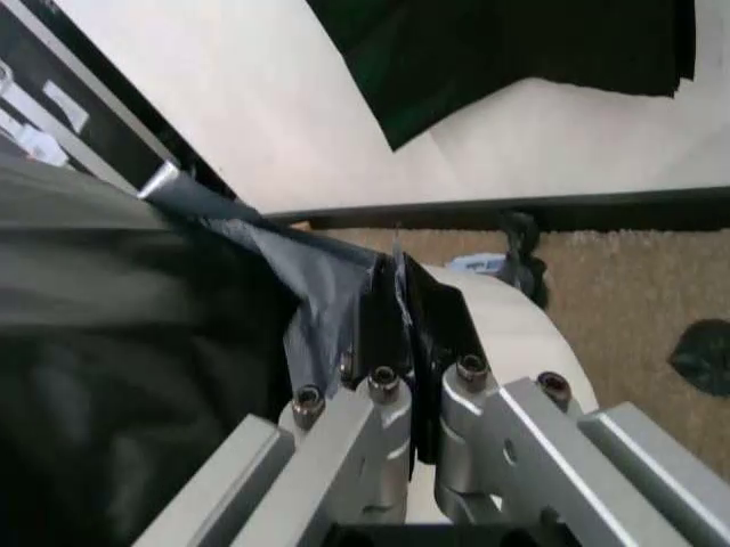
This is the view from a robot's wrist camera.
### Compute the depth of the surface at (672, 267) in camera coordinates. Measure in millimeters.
431 mm

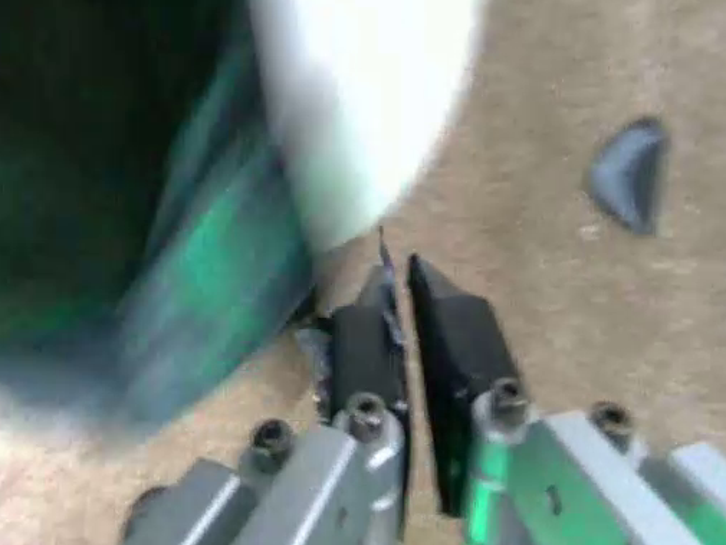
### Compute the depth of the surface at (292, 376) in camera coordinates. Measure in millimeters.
371 mm

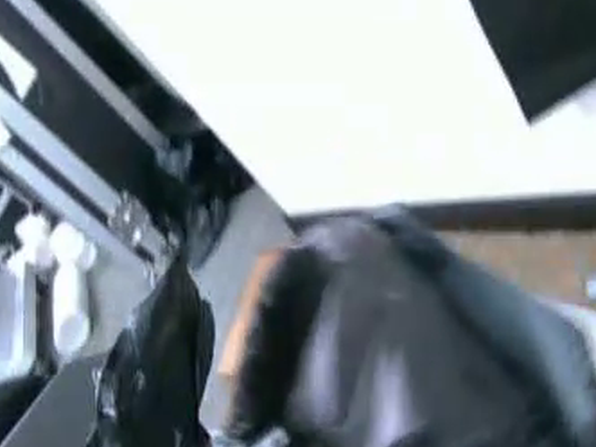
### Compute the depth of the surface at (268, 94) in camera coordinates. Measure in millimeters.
862 mm

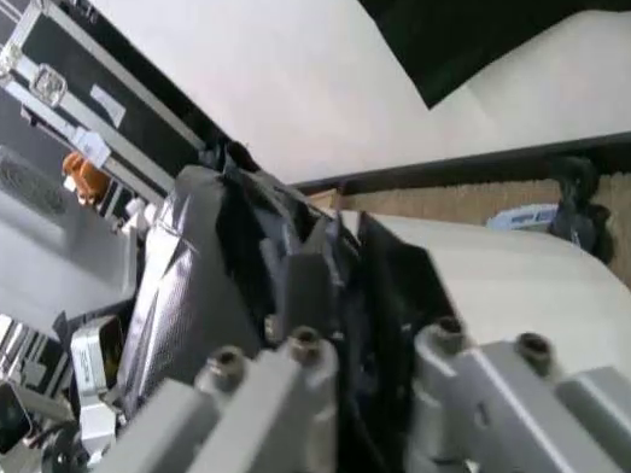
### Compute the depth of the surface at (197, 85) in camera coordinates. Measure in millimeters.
866 mm

